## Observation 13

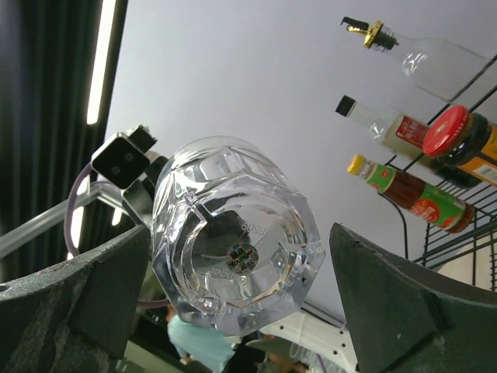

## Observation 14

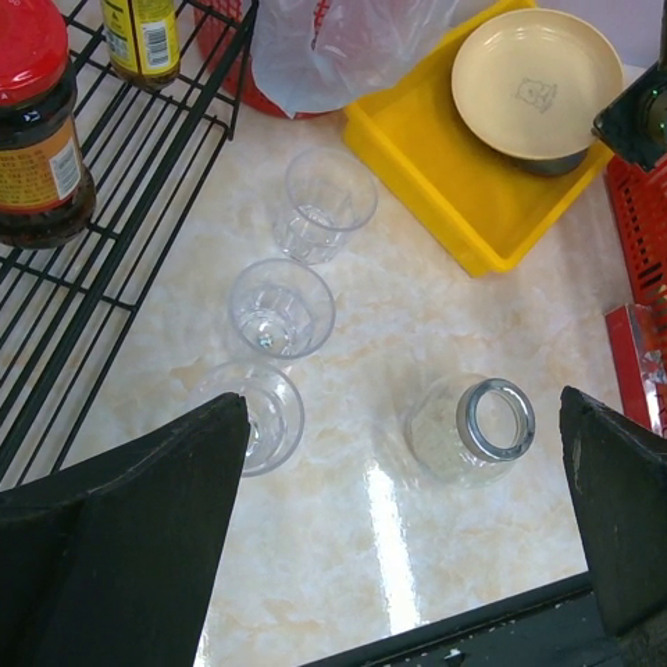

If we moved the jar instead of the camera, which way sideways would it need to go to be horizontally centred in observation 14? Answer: left
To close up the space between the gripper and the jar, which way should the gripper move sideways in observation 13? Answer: right
